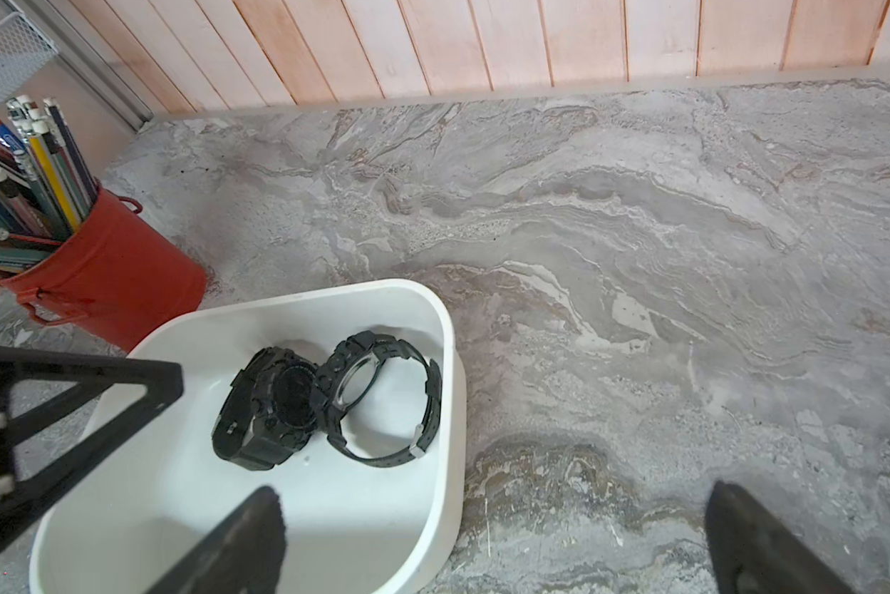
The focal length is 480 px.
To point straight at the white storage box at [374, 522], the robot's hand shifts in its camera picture down.
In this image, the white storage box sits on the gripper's left.
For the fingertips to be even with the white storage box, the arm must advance 125 mm.
